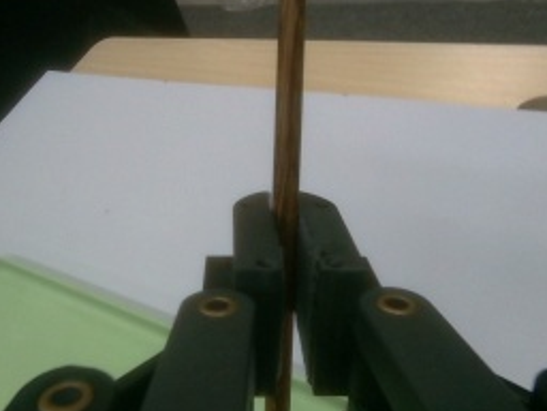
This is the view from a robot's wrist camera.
Question: is the spot at column 430, row 80 closer than 9 inches to the camera
Answer in JSON.
Answer: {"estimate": false}

Question: Please report the distance between the lens and the spot at column 24, row 97. Use inches. Answer in JSON.
Answer: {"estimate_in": 21.5}

Question: Guess how far the spot at column 511, row 240 is from the lens. Use inches. Answer in JSON.
Answer: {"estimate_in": 11.0}

Question: Is the spot at column 409, row 180 further away from the camera than the spot at column 180, row 133? Answer in JSON.
Answer: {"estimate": false}

Question: How far into the scene is the spot at column 221, row 159, counting from the camera? Use inches. Answer in JSON.
Answer: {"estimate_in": 15.3}

